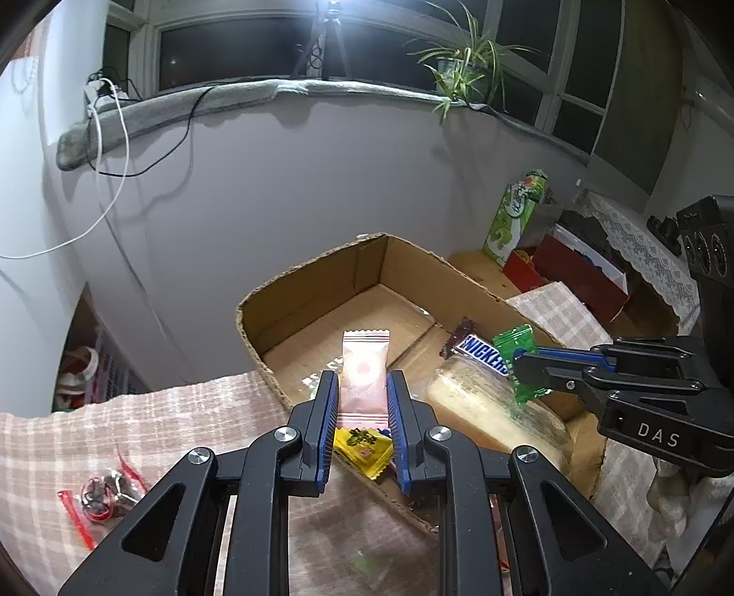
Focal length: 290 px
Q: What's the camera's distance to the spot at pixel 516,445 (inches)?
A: 4.8 inches
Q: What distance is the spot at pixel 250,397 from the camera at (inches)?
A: 7.6 inches
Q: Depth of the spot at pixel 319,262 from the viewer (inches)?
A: 8.7 inches
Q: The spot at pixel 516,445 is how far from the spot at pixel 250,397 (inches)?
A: 7.1 inches
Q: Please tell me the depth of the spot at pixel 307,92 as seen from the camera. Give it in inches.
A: 14.9 inches
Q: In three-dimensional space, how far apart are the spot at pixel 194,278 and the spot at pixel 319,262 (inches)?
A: 17.7 inches
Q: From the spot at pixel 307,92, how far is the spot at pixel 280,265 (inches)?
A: 14.3 inches
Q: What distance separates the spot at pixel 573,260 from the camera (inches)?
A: 23.9 inches
